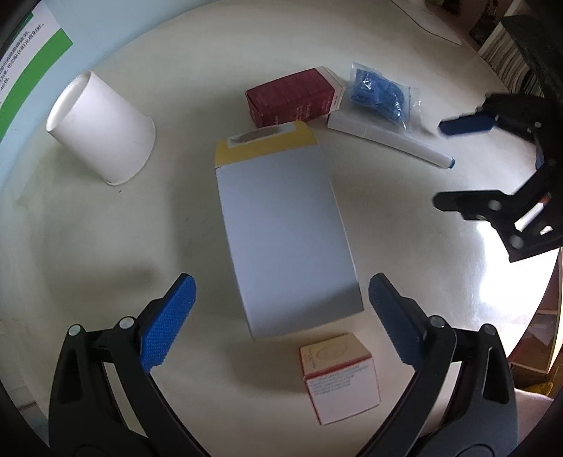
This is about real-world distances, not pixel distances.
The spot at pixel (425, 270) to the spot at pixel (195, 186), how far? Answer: approximately 18.1 cm
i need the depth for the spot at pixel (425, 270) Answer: approximately 13.5 cm
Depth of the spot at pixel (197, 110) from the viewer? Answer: approximately 15.5 cm
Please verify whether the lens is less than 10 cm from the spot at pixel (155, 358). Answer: yes
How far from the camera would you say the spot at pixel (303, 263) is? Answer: approximately 10.0 cm
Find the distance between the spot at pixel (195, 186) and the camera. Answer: approximately 14.4 cm
